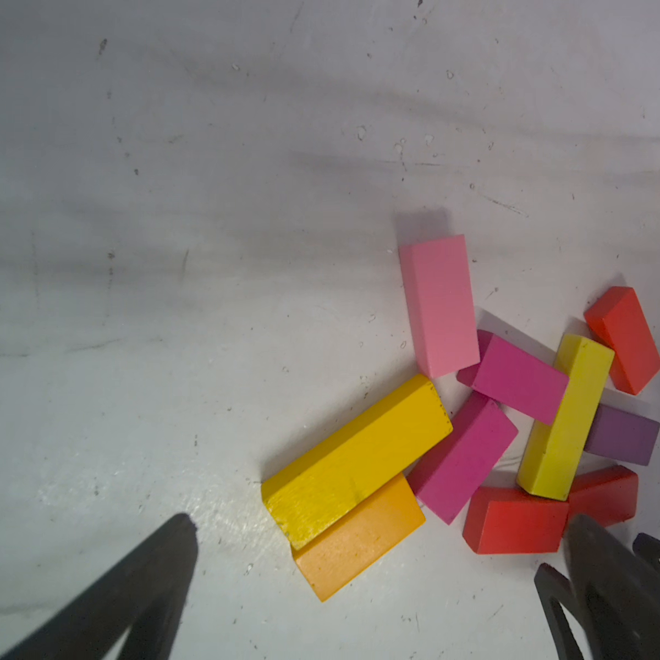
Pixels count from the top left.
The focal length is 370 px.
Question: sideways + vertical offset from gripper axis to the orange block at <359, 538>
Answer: Left: 1.2cm, then down: 7.2cm.

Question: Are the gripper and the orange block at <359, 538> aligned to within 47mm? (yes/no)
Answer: No.

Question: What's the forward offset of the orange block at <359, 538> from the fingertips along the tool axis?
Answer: Approx. 5.0cm.

